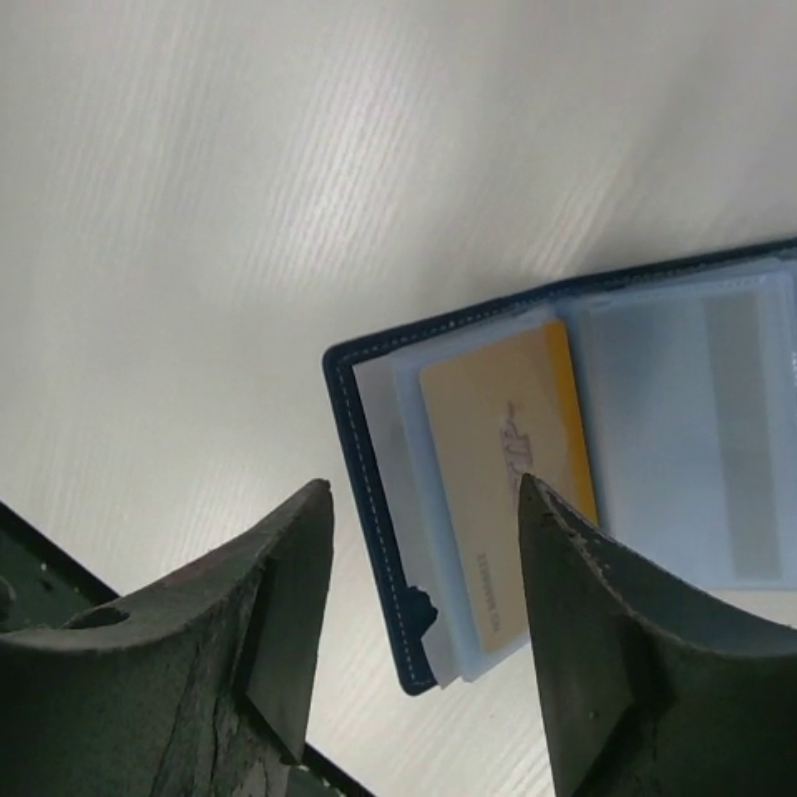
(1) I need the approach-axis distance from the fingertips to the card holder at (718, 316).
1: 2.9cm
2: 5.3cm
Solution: 2: 5.3cm
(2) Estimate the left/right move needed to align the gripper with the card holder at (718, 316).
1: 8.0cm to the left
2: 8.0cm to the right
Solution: 2: 8.0cm to the right
